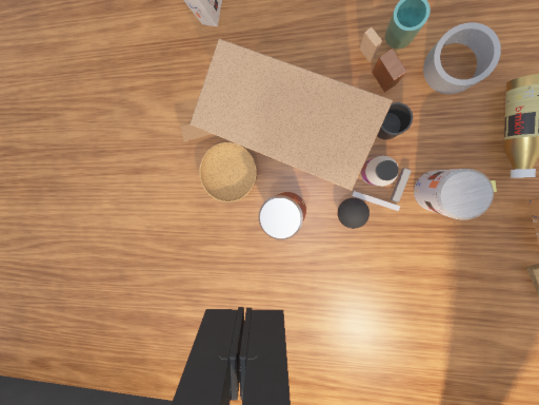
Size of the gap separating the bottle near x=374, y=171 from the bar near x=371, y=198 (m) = 0.021m
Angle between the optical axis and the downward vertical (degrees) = 12 deg
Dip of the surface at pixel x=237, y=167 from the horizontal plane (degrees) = 1 deg
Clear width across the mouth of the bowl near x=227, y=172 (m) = 0.113m
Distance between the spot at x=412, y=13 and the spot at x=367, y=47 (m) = 0.086m
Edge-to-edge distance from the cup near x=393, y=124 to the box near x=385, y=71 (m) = 0.033m
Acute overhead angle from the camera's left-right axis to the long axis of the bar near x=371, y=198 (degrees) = 18 deg
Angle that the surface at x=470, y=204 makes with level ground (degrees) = 0 deg
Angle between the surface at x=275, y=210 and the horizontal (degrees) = 0 deg
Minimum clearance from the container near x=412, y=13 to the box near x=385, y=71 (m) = 0.030m
